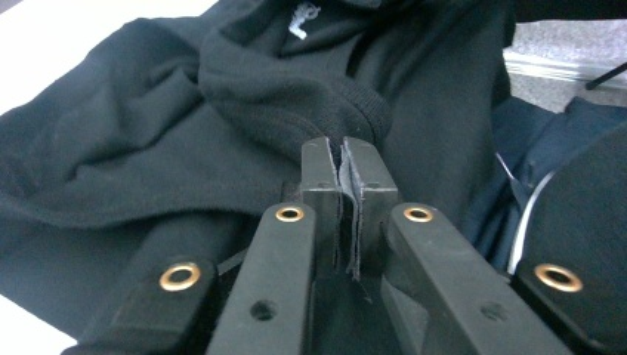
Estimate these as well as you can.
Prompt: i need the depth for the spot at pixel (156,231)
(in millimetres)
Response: 153 millimetres.

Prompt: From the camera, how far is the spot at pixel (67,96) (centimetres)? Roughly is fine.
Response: 19 centimetres.

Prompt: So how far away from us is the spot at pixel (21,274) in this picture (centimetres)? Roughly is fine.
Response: 16 centimetres.

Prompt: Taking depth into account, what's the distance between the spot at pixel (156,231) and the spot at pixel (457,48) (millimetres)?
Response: 199 millimetres.

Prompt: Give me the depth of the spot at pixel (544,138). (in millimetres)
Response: 277 millimetres.

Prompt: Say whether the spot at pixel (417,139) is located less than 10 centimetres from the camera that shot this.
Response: No.

